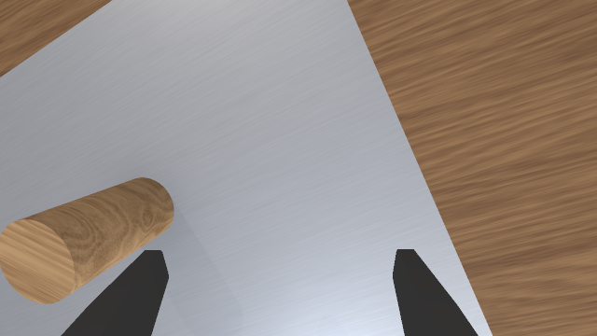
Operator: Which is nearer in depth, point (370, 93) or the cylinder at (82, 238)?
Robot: the cylinder at (82, 238)
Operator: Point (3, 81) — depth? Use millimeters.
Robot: 235 mm
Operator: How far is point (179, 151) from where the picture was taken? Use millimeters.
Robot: 220 mm
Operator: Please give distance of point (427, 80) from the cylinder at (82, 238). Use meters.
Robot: 0.182 m
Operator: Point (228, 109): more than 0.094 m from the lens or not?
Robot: yes
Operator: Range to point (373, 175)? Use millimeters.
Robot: 199 mm
